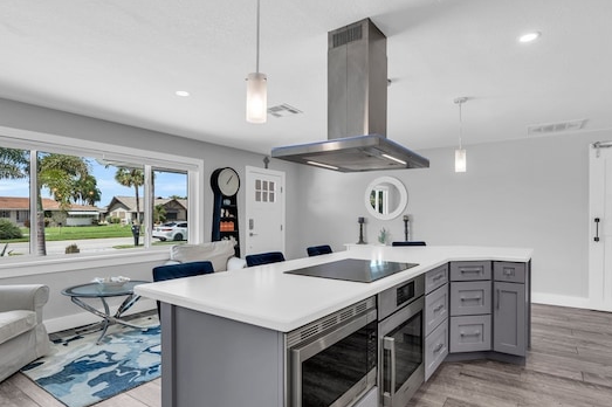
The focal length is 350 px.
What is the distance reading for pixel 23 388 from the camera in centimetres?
241

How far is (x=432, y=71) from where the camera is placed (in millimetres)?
2740

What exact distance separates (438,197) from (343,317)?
4.54 meters

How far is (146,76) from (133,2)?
992 mm

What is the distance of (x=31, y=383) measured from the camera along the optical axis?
8.18 ft

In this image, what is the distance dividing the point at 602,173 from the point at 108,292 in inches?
228

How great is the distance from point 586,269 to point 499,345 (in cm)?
272

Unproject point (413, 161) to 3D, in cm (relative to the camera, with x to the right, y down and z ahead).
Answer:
(79, -30, 260)

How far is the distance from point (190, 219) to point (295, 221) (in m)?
2.33

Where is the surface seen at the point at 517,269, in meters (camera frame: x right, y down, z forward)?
(1.69, 0.53, 2.78)

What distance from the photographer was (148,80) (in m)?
2.89

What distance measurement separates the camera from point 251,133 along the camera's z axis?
4.66m

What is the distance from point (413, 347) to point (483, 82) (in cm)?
219

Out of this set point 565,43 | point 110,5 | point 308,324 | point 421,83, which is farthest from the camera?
point 421,83

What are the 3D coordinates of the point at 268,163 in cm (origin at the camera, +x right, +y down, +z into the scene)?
(-65, -70, 623)

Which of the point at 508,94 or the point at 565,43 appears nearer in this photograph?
the point at 565,43

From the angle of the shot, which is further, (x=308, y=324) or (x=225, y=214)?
(x=225, y=214)

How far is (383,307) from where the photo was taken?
5.93ft

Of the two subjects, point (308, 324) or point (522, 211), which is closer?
point (308, 324)

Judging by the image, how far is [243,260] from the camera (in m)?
4.98

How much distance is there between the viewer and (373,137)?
1.95 m

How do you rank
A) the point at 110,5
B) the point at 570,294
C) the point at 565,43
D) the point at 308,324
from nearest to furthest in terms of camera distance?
1. the point at 308,324
2. the point at 110,5
3. the point at 565,43
4. the point at 570,294

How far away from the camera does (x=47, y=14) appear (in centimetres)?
200
